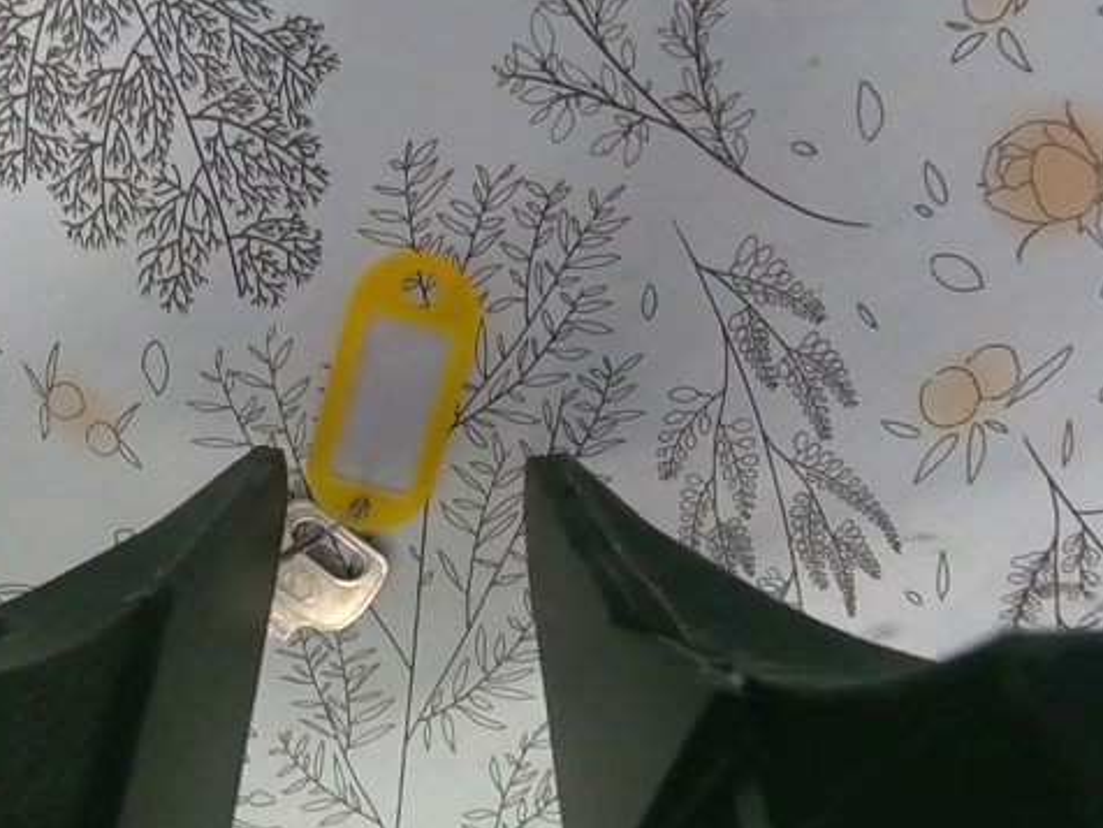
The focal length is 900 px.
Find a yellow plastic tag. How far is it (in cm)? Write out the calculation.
Position in the image: (408, 332)
Edge pixels: (359, 524), (429, 255)
Apparent size = sqrt((429 - 359)^2 + (524 - 255)^2) = 278 px
Physical size: about 4.9 cm
Depth = focal length * physical size / apparent size = 900 * 4.9 / 278 = 15.9 cm
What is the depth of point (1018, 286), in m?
0.147
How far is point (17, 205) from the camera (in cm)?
14.9
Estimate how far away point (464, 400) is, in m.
0.154
